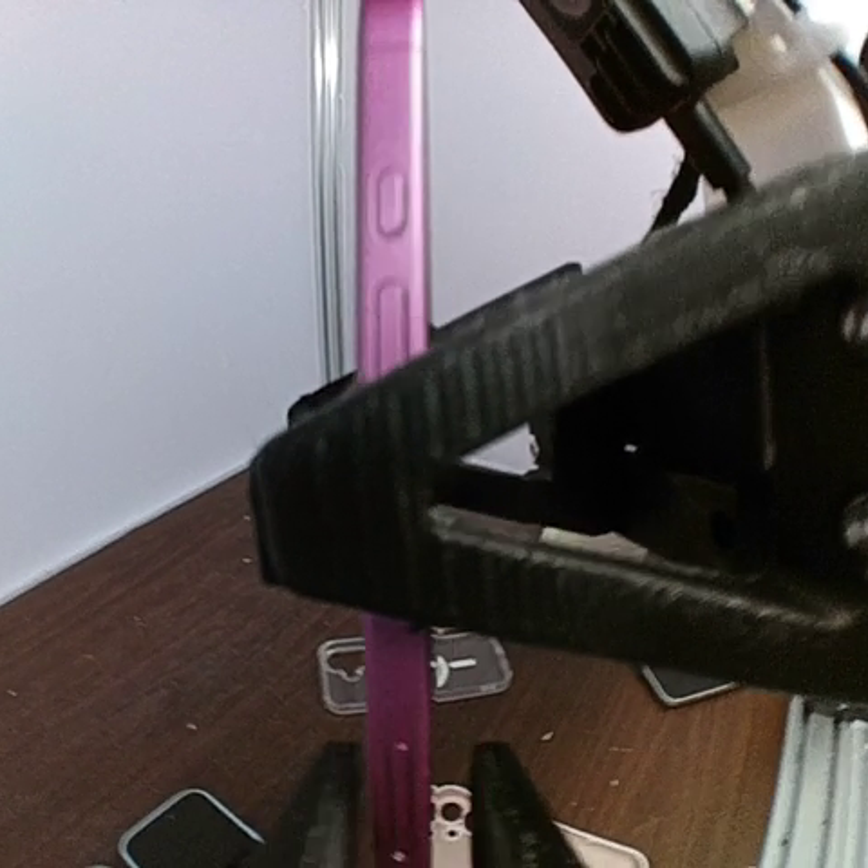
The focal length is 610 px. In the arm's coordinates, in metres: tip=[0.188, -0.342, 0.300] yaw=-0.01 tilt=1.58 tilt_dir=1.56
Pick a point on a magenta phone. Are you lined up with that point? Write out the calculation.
Magenta phone: at (391, 53)
Spot straight below the gripper: (417, 767)
Gap right in the image ≈ -0.004 m
Gap up in the image ≈ 0.012 m
Image right, in the arm's axes = (cos(yaw), sin(yaw)) = (cos(-0.01), sin(-0.01)) = (1.000, -0.010)
Image up, in the arm's axes = (-sin(yaw), cos(yaw)) = (0.010, 1.000)
Move = gap right · image right + gap up · image up = -0.004 · (1.000, -0.010) + 0.012 · (0.010, 1.000) = (-0.004, 0.012) m
Goal = tip + move = (0.188, -0.342) + (-0.004, 0.012) = (0.184, -0.330) m
Length of the move = √((-0.004)² + 0.012²) = 0.013 m
Lined up (within 0.02 m)? 0.013 < 0.02, so yes
